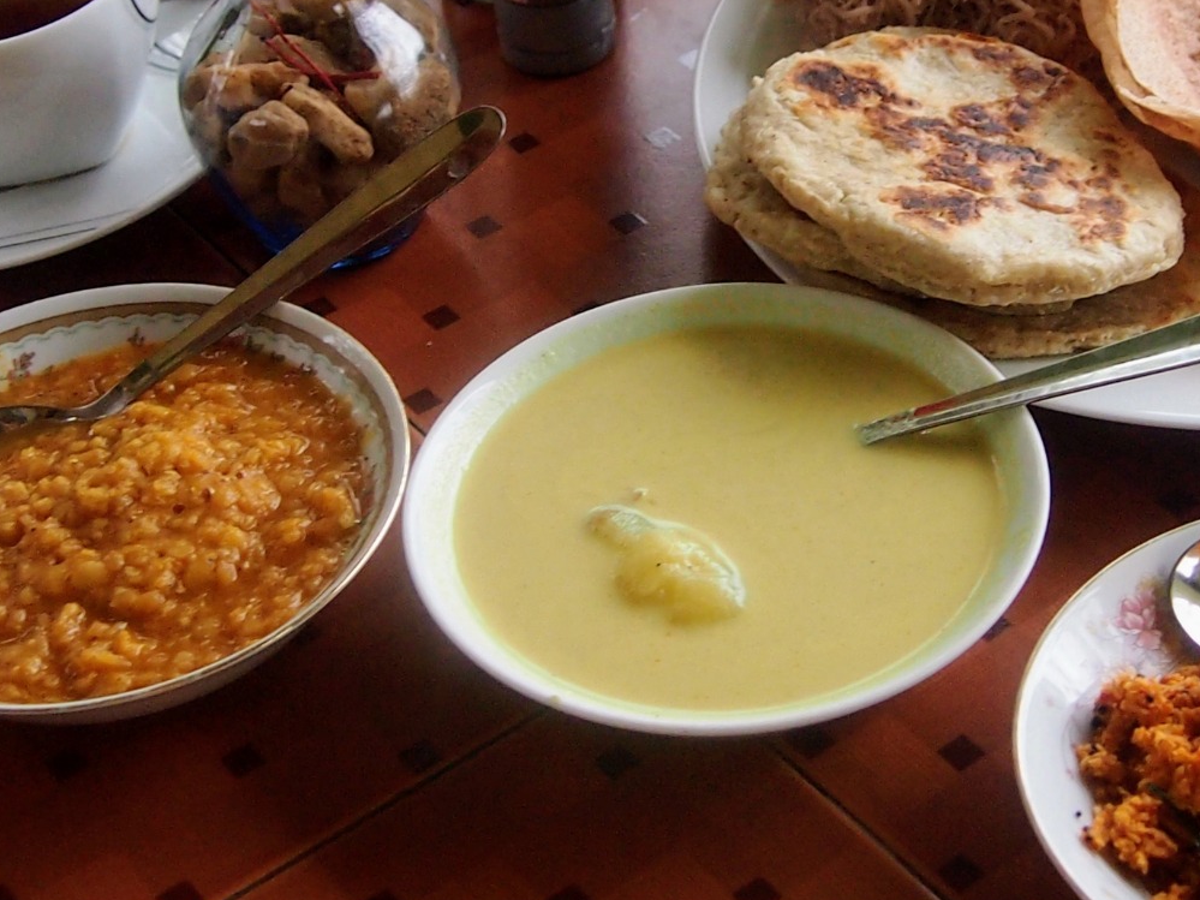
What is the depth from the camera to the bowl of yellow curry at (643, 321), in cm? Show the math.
Opposite edges: (402, 511), (1049, 511)
True size across the view ≈ 16.2 cm
Apparent size = 1049 − 402 = 647 px
Focal length ≈ 1720 px
Depth = focal length × true size / apparent size = 1720 × 16.2 / 647 = 43.1 cm
